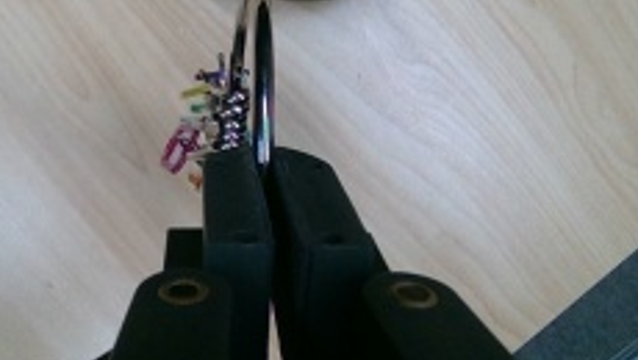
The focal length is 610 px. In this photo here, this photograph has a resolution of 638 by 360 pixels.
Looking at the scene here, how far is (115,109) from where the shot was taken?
30.8 centimetres

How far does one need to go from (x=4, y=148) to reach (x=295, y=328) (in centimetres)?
26.8

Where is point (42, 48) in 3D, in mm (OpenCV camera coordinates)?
(-143, -69, 293)

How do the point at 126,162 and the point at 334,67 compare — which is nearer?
the point at 126,162

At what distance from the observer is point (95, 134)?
30.6cm

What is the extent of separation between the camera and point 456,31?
35.6 centimetres

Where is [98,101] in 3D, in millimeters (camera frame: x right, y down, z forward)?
(-116, -42, 305)

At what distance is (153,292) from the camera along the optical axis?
71 millimetres

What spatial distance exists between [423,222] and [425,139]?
0.158ft

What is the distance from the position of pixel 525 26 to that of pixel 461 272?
14.7 centimetres

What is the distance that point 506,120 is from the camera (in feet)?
1.220

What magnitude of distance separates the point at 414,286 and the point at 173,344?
32 millimetres

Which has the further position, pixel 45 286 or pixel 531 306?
pixel 531 306

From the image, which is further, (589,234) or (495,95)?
(589,234)

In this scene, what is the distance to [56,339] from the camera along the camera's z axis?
31.3 cm

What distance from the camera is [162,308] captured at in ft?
0.221

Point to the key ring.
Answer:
[262, 81]

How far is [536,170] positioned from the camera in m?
0.382
